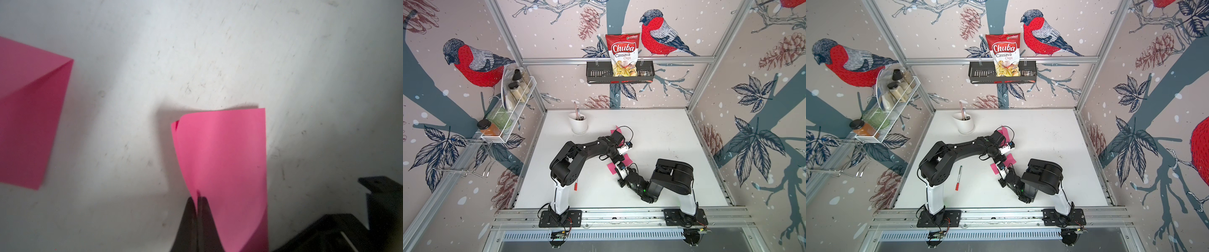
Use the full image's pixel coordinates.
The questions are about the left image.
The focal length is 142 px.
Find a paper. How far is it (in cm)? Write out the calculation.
Position in the image: (222, 163)
Edges: (185, 181), (266, 180)
Size in the image = √((266 - 185)² + (181 - 180)²) = 81 px
Actual size ≈ 5.4 cm
Depth = focal length · actual size / size in the image = 142 · 5.4 / 81 = 9.5 cm
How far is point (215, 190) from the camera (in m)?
0.090
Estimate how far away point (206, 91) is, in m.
0.088
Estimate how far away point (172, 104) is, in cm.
8.5
